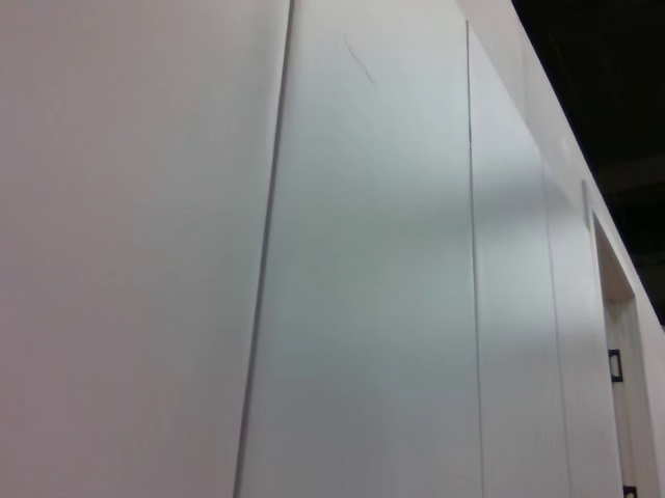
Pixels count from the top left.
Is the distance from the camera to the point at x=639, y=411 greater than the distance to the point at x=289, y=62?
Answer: yep
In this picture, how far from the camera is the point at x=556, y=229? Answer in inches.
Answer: about 39.5 inches
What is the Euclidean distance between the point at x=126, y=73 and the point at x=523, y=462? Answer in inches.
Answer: about 23.3 inches
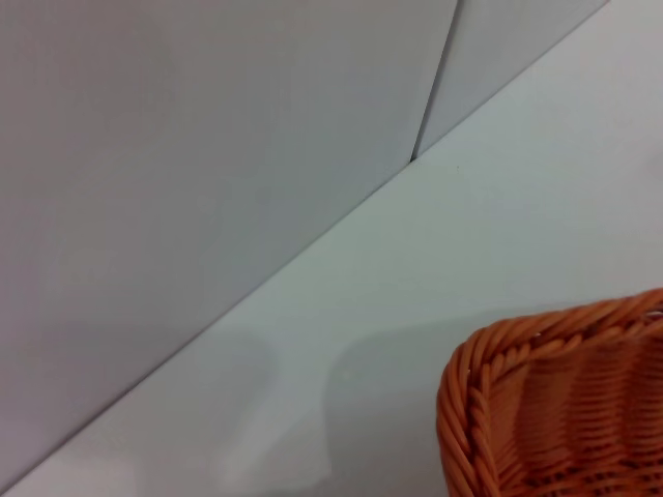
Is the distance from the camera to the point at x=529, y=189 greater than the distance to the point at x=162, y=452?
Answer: yep
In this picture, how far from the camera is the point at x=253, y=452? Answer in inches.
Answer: about 10.9 inches
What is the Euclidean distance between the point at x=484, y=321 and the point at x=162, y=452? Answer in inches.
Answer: about 6.5 inches
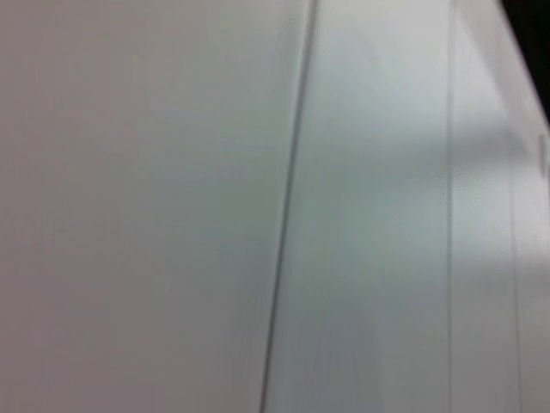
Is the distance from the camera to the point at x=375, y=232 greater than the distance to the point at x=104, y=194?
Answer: yep
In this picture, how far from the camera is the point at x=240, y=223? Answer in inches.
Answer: about 14.2 inches
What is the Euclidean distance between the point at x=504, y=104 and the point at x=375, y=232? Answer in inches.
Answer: about 22.6 inches
